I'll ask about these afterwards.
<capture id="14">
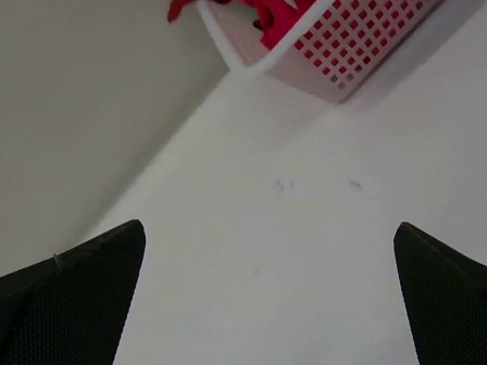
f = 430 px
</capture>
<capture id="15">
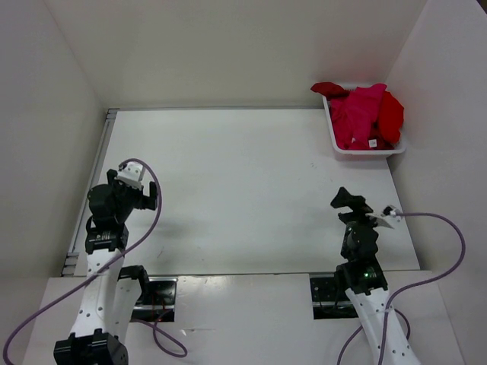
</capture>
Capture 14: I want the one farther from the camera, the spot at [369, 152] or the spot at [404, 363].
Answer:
the spot at [369, 152]
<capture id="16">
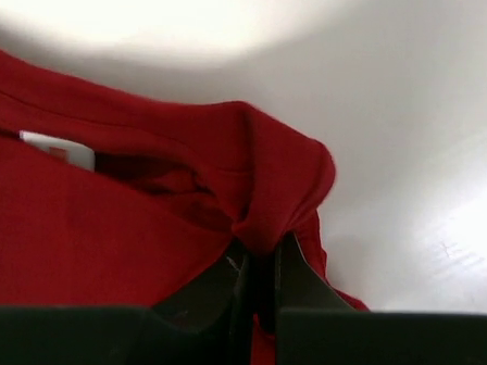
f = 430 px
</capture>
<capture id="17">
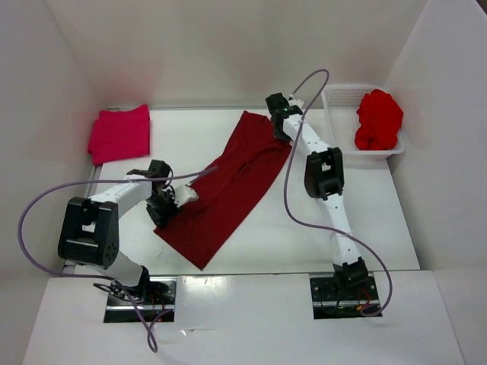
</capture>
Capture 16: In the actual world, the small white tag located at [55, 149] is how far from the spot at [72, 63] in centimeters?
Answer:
3 centimeters
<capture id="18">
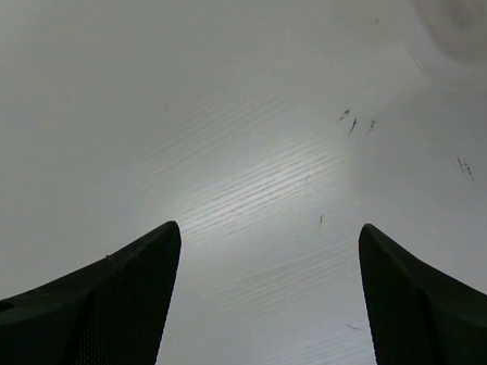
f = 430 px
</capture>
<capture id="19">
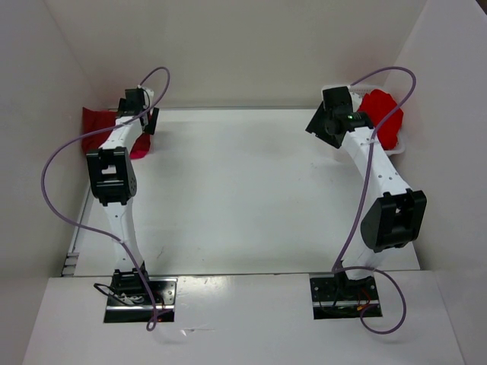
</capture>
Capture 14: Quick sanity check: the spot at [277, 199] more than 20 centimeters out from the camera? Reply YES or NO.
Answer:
YES
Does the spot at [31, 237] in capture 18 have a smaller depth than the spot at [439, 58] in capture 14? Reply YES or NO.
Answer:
NO
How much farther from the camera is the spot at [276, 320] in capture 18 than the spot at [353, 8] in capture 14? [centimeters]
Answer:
5 centimeters
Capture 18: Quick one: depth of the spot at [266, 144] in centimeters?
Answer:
36 centimeters
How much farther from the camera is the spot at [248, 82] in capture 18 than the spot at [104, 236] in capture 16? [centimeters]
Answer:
19 centimeters
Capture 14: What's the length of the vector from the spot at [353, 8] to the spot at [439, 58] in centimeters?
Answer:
8 centimeters
